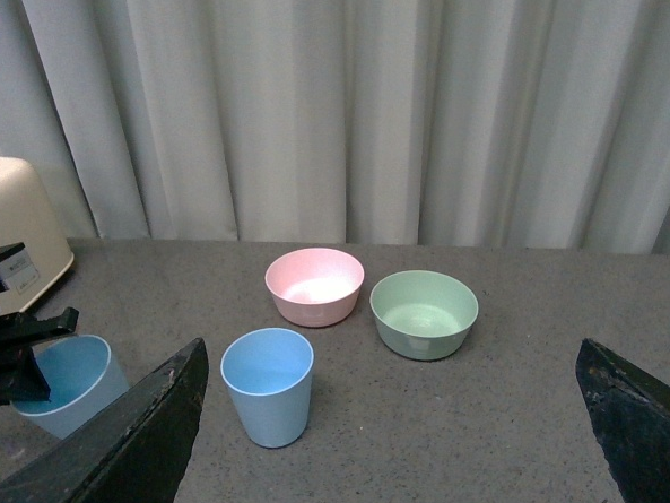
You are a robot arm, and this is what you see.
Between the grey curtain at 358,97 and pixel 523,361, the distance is 39.5 centimeters.
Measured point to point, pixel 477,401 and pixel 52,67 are 62.8 centimeters apart.
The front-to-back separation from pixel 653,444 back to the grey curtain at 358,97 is 53.8 centimeters.
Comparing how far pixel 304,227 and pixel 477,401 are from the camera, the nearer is pixel 477,401.
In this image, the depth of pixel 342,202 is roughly 68.2 centimeters.
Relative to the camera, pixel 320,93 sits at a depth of 58.1 centimeters.
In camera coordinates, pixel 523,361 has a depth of 47.7 centimeters.
